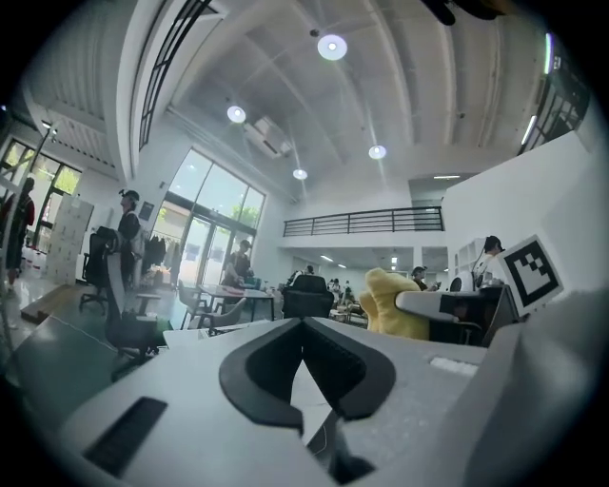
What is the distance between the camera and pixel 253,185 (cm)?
528.9 centimetres
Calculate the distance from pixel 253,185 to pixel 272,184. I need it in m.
0.754 metres
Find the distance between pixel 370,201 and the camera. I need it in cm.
455.1 centimetres
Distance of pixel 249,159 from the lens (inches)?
178.5 inches
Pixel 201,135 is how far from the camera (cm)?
323.7 centimetres
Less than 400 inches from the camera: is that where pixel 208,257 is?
yes
